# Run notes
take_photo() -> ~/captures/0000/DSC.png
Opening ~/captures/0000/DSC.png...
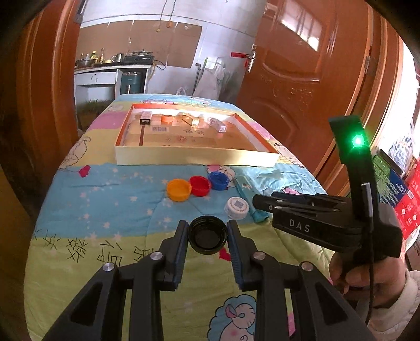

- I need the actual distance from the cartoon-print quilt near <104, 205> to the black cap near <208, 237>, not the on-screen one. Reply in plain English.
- My estimate is 129 millimetres.
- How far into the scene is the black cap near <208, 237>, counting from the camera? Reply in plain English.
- Approximately 121 millimetres.
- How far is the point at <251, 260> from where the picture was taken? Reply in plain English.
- 77 millimetres from the camera.
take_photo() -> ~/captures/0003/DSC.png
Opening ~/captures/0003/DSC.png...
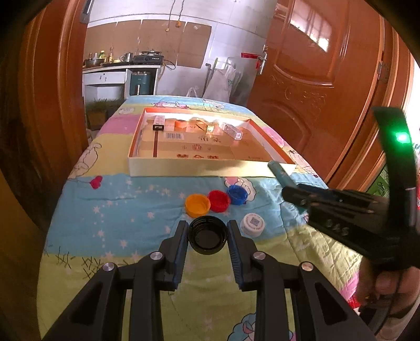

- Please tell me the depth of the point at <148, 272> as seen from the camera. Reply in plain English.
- Somewhere near 65 millimetres.
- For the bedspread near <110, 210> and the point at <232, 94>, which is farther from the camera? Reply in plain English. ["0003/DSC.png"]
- The farther one is the point at <232, 94>.
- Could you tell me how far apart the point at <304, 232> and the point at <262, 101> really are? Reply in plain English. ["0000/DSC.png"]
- About 963 millimetres, straight-line.
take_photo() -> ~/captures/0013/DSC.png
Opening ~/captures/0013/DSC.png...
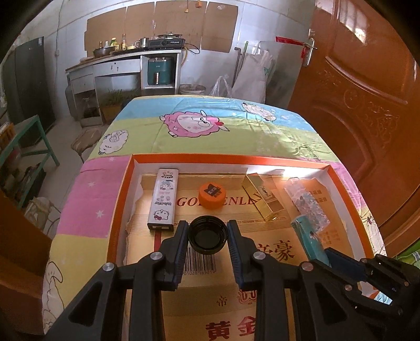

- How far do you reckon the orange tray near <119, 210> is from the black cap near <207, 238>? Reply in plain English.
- About 84 millimetres.
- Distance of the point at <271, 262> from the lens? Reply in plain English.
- Somewhere near 72 millimetres.
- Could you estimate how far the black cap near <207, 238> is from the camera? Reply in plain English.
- It's roughly 120 millimetres from the lens.
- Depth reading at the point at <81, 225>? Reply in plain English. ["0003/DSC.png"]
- Somewhere near 138 millimetres.
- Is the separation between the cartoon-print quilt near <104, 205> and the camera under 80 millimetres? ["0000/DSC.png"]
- no
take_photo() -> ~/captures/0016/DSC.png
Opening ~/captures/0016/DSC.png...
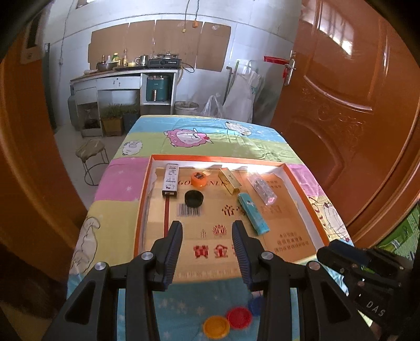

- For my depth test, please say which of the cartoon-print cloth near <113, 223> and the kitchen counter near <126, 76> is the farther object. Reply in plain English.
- The kitchen counter, I'd say.
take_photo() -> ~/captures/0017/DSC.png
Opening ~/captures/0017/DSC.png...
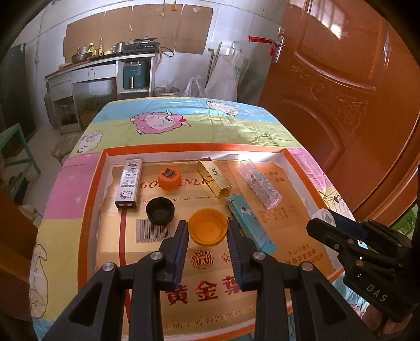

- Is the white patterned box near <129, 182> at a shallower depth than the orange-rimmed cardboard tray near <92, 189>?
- no
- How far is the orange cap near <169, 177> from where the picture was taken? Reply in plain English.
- Looks like 196 millimetres.
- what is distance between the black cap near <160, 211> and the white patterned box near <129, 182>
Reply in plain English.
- ~53 millimetres
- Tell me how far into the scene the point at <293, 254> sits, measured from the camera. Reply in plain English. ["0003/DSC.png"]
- Close to 175 millimetres.
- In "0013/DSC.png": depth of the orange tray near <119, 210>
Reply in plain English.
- I'd say 132 millimetres.
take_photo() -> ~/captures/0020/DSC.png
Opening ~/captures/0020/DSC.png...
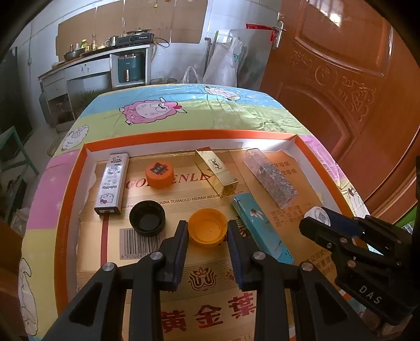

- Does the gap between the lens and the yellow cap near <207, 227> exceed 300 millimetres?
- no
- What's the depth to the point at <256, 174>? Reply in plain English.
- It's roughly 183 millimetres from the lens.
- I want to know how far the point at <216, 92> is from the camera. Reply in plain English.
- The point at <216, 92> sits about 371 millimetres away.
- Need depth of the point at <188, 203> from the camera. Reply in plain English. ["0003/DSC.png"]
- 191 millimetres.
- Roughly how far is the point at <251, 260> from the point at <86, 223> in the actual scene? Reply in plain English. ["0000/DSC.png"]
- Approximately 166 millimetres.
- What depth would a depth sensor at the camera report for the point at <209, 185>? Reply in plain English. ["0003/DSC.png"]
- Roughly 238 millimetres from the viewpoint.
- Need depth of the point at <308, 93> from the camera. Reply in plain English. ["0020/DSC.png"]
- About 512 millimetres from the camera.
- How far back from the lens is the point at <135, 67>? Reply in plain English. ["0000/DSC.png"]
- That's 1145 millimetres.
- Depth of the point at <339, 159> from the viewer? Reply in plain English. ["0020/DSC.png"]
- I'd say 446 millimetres.
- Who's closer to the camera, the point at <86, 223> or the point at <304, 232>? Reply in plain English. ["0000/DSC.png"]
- The point at <304, 232> is in front.
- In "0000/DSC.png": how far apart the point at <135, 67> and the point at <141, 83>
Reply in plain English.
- Approximately 250 millimetres.
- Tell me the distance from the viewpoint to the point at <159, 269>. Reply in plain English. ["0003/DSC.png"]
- Close to 73 millimetres.
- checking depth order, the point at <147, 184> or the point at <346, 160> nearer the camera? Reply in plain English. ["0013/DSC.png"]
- The point at <147, 184> is closer to the camera.
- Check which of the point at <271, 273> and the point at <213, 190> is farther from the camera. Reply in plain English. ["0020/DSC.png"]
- the point at <213, 190>
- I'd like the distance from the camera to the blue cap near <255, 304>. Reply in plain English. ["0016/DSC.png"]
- The depth is 153 millimetres.
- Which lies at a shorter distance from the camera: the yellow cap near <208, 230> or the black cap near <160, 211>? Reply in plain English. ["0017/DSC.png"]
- Closer: the yellow cap
